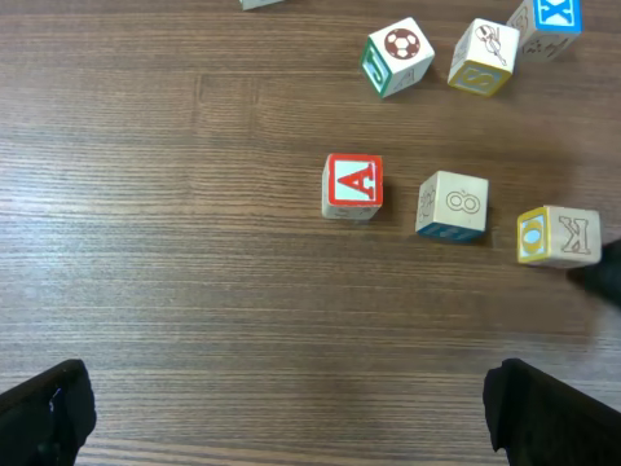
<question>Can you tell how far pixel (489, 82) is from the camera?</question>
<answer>265 mm or so.</answer>
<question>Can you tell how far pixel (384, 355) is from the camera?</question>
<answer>239 mm or so.</answer>
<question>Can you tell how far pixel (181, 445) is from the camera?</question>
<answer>220 mm or so.</answer>
